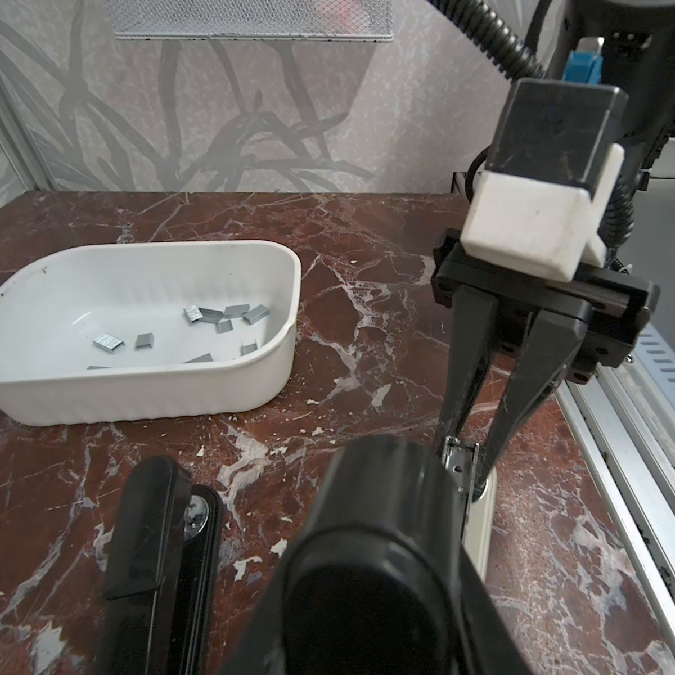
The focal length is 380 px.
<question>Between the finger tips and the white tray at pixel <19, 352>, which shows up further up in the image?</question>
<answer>The white tray at pixel <19, 352>.</answer>
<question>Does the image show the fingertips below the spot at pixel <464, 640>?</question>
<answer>No.</answer>
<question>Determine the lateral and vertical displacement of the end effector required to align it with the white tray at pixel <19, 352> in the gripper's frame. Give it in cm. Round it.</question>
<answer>left 29 and down 7</answer>
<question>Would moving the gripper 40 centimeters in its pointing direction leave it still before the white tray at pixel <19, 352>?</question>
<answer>No.</answer>
